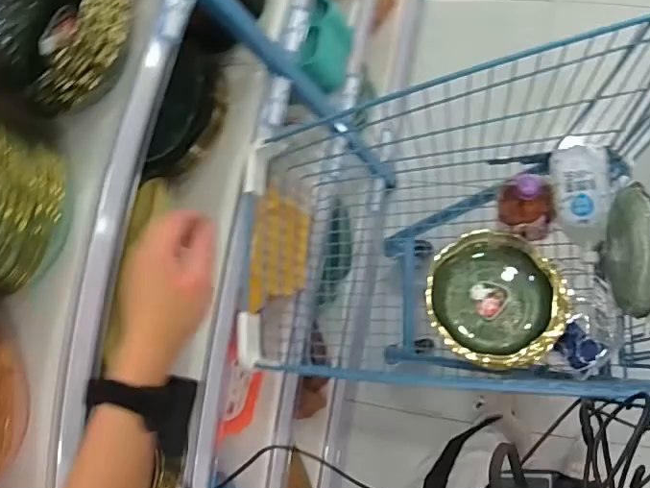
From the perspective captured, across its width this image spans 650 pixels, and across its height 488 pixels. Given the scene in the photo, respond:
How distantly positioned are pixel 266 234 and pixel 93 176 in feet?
1.139

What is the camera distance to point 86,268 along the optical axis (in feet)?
2.168

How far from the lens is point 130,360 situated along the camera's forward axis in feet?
1.445

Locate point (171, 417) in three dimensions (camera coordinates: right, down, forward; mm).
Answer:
(-131, 143, 468)

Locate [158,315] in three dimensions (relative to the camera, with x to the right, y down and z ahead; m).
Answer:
(-0.136, 0.057, 0.463)

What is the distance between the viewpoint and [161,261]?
0.478 metres

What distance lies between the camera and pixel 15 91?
0.605 meters

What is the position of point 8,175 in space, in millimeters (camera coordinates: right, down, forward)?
(-338, -72, 559)

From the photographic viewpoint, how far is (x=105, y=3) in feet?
2.006

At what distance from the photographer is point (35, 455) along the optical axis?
63.9cm

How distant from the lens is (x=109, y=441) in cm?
40.4

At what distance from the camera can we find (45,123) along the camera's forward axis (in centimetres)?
62.4

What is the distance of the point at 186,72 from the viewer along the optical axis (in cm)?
90.8
